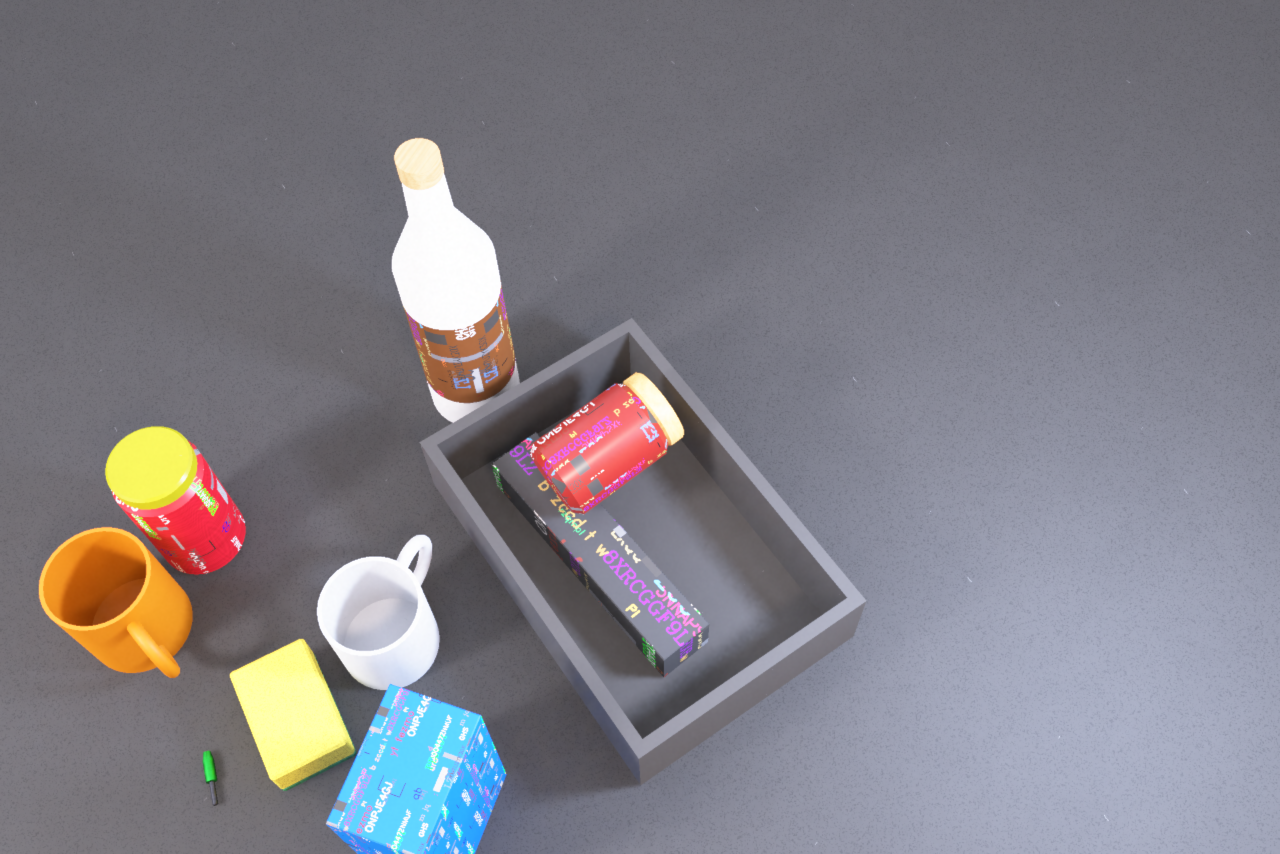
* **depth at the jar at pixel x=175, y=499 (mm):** 941
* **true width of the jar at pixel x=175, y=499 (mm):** 65
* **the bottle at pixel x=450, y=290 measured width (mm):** 73
